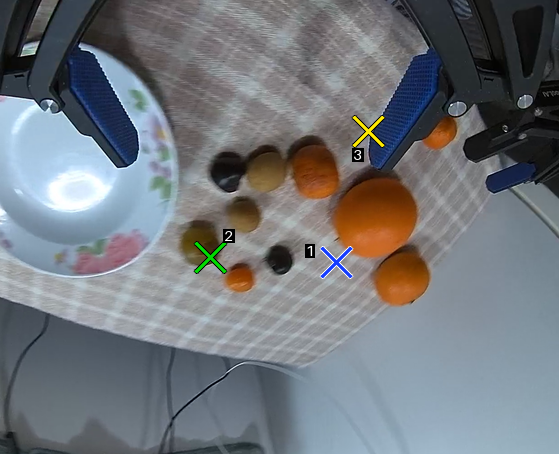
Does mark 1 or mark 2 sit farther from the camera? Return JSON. {"answer": "mark 1"}
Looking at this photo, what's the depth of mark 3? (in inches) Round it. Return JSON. {"answer_in": 8}
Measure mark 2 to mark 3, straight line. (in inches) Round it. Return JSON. {"answer_in": 6}
